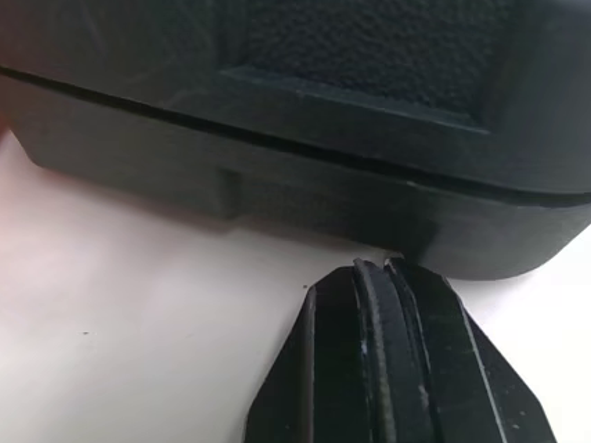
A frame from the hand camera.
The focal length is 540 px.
Compared with the spot at (363,107), the spot at (158,231) is farther from the lens by 0.04 meters.
Of the spot at (96,308) and the spot at (439,22), nearest the camera position is the spot at (439,22).
The camera sees the spot at (370,122) at a depth of 0.07 meters.
The vector from the spot at (439,22) to the spot at (281,158) has a length of 0.03 meters.
From the lens, the spot at (281,158) is about 0.08 meters away.
The range from the camera to the spot at (505,64) is 0.06 meters.
